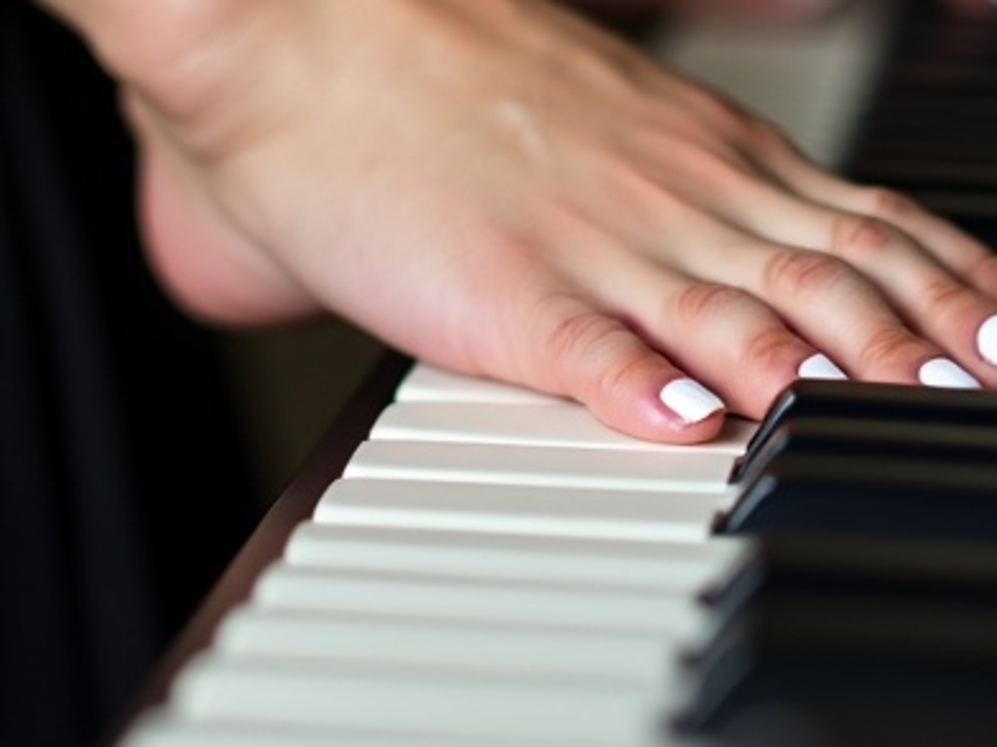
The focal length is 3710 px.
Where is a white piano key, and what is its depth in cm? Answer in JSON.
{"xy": [422, 699], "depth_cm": 38.0}
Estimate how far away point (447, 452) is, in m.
0.456
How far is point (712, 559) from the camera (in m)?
0.416
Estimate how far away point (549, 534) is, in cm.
42.5
